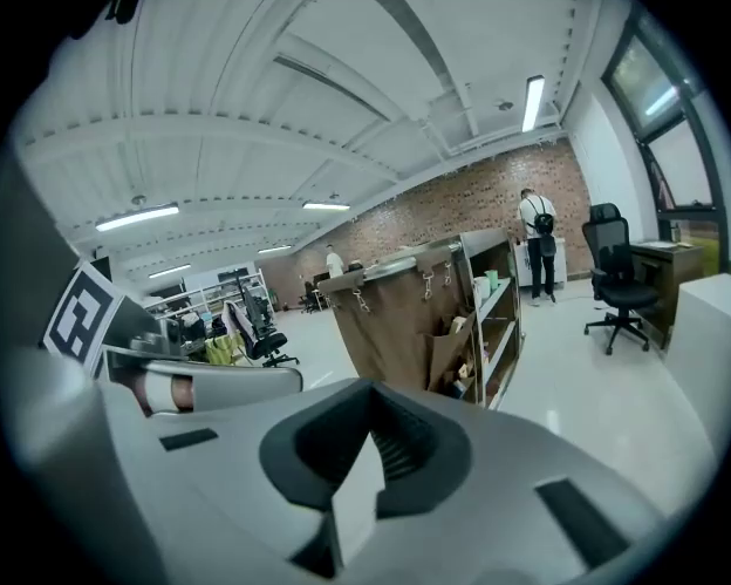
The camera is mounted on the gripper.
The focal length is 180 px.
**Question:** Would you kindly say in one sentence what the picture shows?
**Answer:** It shows a fisheye view over a gripper of a bright workspace with a brown-sided cart, office chairs and two people in the background.

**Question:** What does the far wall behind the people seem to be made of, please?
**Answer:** Brick, by the look of it

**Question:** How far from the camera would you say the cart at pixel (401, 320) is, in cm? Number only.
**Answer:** 37

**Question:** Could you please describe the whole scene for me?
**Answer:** This is a wide, fisheye view of an open indoor workspace with a white ceiling, strip lights and a shiny pale floor. A cart with shelves and a brown fabric side stands in the middle, with office chairs and desks around the room. Two people are in the background, one of them wearing a dark backpack.

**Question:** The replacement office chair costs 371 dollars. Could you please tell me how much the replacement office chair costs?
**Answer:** 371 dollars

